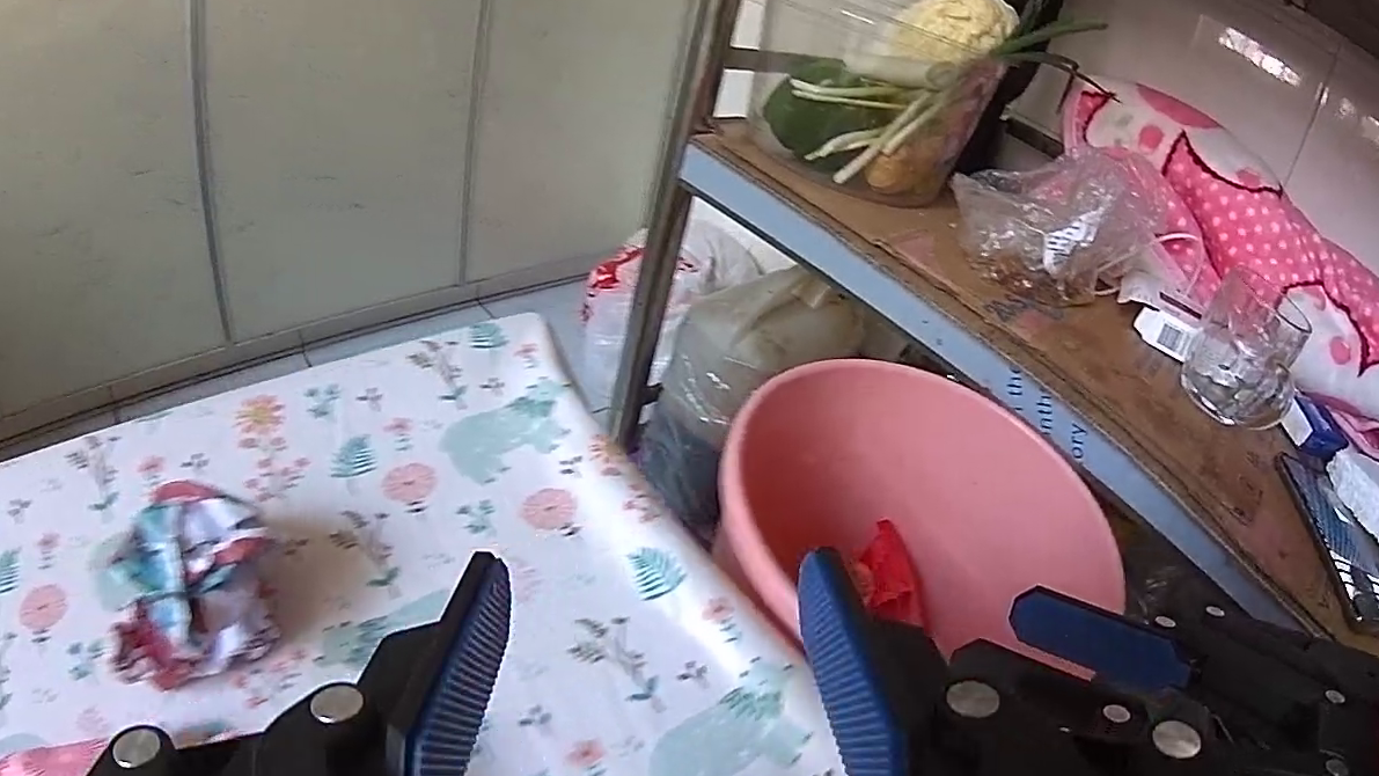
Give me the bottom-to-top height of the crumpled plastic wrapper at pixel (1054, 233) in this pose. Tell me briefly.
I'd say 149 mm.
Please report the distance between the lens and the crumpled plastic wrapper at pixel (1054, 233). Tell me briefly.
416 mm or so.
